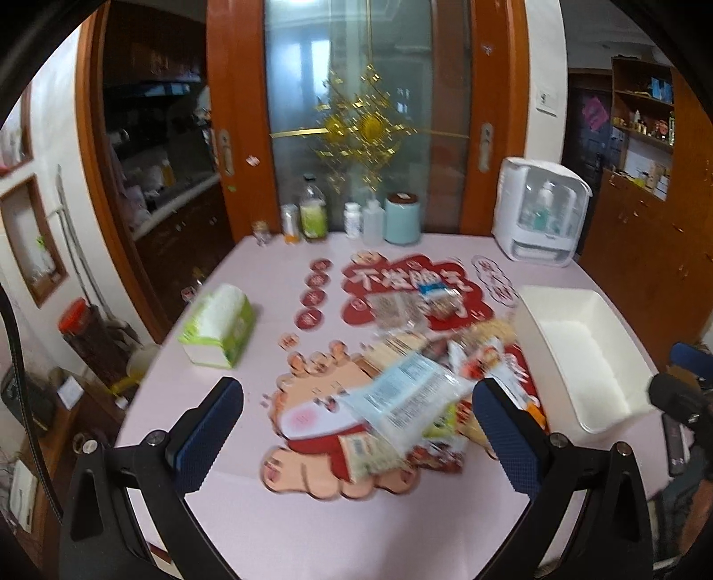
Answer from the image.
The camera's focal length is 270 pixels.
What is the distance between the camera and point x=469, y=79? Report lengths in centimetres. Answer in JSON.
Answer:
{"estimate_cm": 55.5}
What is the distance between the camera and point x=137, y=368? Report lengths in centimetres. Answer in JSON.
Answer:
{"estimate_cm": 109.6}
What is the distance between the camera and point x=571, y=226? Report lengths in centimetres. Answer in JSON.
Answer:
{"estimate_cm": 60.1}
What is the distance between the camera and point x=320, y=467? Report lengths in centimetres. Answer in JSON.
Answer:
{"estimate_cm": 31.2}
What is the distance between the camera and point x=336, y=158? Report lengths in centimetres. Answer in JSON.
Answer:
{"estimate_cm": 74.4}
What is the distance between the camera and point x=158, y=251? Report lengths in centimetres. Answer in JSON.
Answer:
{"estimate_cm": 121.7}
